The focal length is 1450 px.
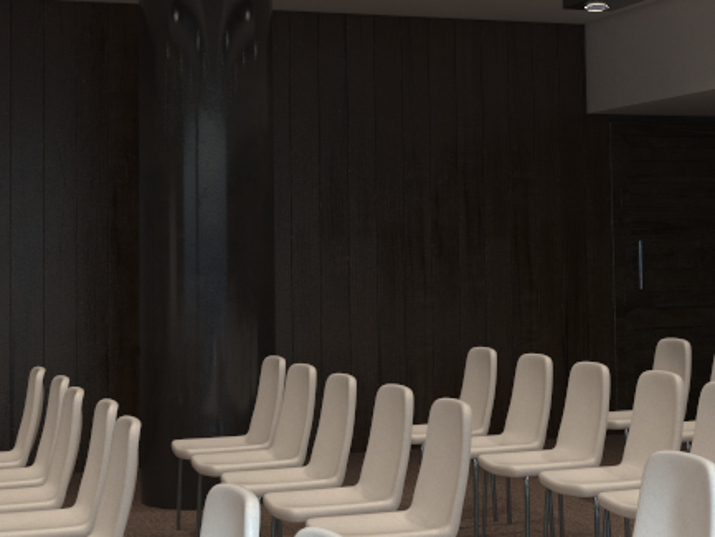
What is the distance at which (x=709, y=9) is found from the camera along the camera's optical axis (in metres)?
9.40

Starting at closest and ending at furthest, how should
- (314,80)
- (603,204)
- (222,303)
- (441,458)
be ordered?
(441,458)
(222,303)
(314,80)
(603,204)

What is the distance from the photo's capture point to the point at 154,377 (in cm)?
841

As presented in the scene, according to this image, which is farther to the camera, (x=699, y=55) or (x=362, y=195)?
(x=362, y=195)

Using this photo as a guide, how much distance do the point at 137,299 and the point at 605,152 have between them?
148 inches

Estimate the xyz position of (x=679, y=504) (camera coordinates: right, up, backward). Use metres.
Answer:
(0.86, -0.63, -3.90)

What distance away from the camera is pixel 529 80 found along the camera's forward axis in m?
10.9

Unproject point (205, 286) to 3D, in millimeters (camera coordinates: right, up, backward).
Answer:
(-860, -96, -8291)

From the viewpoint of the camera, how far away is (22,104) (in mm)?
9656

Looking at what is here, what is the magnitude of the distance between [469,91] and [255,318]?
3.13m

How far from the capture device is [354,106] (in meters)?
10.4

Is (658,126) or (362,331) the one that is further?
(658,126)

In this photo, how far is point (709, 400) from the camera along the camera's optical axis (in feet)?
19.3

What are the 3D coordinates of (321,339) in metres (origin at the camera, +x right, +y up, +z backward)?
(-0.25, -0.50, -10.35)

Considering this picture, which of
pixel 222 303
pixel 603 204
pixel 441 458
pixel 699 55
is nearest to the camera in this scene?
pixel 441 458

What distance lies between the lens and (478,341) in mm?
10755

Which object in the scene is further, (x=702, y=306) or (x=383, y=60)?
(x=702, y=306)

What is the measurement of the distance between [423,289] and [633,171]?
1.99 metres

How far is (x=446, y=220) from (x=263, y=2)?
9.08ft

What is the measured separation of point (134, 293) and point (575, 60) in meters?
3.80

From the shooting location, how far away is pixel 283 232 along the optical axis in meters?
10.3

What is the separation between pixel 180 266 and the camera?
8.30 metres

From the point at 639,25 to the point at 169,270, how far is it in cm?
405
